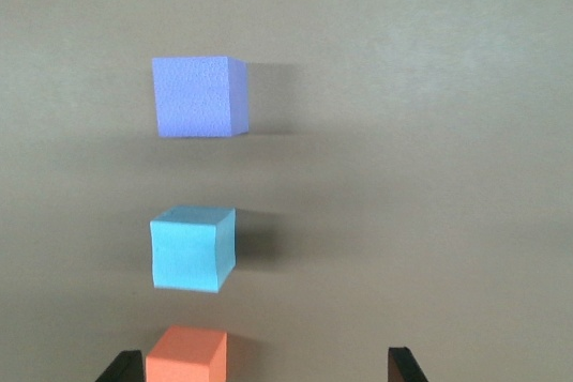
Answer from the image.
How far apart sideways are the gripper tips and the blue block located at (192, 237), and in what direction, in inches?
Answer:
2.8 inches to the left, roughly.
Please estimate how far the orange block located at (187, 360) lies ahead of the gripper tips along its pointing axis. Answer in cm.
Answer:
I'd say 21.7 centimeters.
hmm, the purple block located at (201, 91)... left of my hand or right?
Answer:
Left, I think.
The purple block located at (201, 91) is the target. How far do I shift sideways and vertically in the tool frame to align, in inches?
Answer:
The sideways and vertical offset from the gripper's axis to the purple block located at (201, 91) is 2.3 inches to the left and 5.1 inches up.
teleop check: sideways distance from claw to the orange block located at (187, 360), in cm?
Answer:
Just about 8.7 centimeters to the left.
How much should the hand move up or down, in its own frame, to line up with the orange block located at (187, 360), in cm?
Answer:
The up/down offset of the orange block located at (187, 360) from the tool axis, in the gripper frame, is 11.2 centimeters down.
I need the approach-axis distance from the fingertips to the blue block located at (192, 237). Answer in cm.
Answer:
Approximately 18.4 centimeters.
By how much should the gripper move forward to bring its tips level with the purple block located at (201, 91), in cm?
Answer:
The purple block located at (201, 91) is 16.7 centimeters ahead.
